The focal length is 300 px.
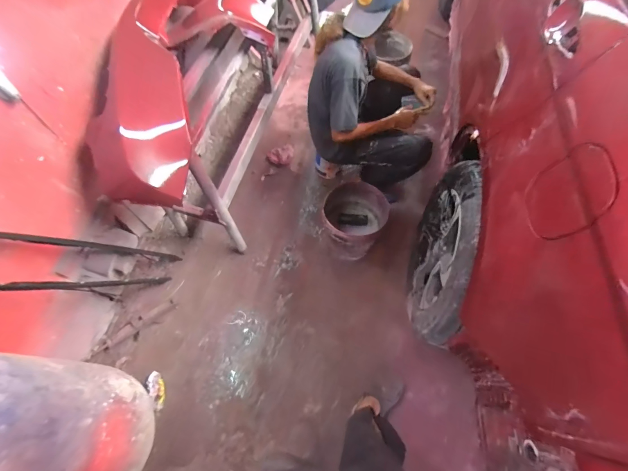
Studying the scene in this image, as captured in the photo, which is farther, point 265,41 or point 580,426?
point 265,41

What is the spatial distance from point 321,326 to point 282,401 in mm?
349

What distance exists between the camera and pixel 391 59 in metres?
1.934

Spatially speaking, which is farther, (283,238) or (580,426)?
(283,238)

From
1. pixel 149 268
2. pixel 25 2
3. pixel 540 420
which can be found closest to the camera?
pixel 540 420

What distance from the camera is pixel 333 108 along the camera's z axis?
1192 mm

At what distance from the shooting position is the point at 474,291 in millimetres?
774

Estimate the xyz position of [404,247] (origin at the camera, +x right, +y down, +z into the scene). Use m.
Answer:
(0.460, 0.061, 1.537)

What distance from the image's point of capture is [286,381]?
4.259 ft

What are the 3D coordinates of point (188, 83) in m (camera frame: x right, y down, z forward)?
(-0.426, -0.516, 1.029)

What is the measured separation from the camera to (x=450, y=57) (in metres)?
1.798

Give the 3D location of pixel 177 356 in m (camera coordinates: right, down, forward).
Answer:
(-0.607, 0.538, 1.348)

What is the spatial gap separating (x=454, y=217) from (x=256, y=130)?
989mm

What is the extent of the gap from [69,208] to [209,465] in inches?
43.37

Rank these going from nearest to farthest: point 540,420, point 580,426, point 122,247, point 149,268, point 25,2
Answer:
point 580,426 < point 540,420 < point 25,2 < point 122,247 < point 149,268

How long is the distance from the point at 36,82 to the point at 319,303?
1.284 metres

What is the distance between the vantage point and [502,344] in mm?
663

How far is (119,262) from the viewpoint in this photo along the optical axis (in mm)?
1255

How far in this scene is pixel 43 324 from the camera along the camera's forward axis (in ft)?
3.524

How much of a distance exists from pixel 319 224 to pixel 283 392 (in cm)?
80.1

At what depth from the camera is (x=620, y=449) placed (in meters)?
0.404

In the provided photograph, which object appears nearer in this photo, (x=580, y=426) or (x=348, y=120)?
(x=580, y=426)

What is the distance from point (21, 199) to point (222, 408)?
1.030 m
